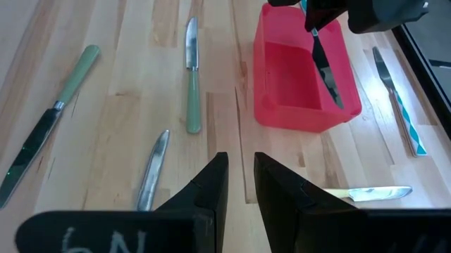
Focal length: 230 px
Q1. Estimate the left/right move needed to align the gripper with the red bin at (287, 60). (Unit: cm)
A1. Just about 9.6 cm right.

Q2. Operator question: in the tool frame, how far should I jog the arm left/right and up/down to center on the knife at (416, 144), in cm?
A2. Move the gripper 28.1 cm right and 9.4 cm down.

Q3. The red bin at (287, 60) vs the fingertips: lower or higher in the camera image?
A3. In the camera image, the red bin at (287, 60) appears higher than the fingertips.

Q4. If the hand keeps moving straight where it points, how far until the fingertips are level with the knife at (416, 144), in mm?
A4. Around 217 mm to go.

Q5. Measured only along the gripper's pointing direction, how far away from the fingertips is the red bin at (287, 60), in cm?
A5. Around 30.7 cm forward.

